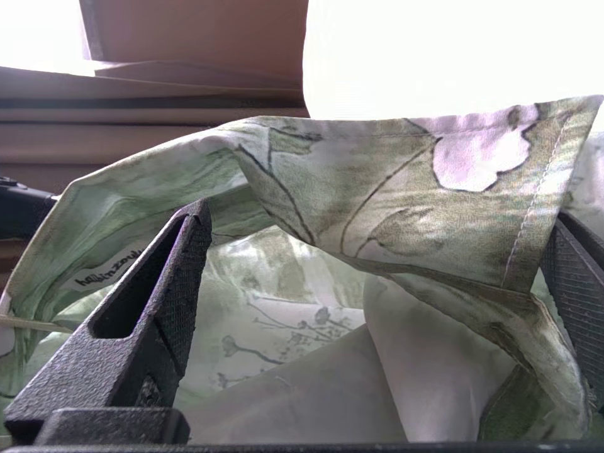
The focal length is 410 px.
Input: 0.15 ft — is the shirt @ x=436, y=214 closer than that to the camera?
Output: Nope.
Input: Camera distance of the spot at x=338, y=81? Round it. Tell me briefly.
Output: Approximately 2 ft.
Input: How far from the spot at x=93, y=164 is the shirt @ x=436, y=214? Round it. Tell me briefly.
Output: 5 ft or so.
Input: How far away does the spot at x=416, y=19 sit from the point where this was shot? Round it. Tell me briefly.
Output: Depth: 1 ft.
Input: Find the distance between the spot at x=93, y=164 and the camera. Round it. Answer in a sentence.
Output: The depth is 4 ft.
Input: Can you tell how far the spot at x=25, y=46 is from the camera? Round it. Tell me briefly.
Output: 5 ft from the camera.
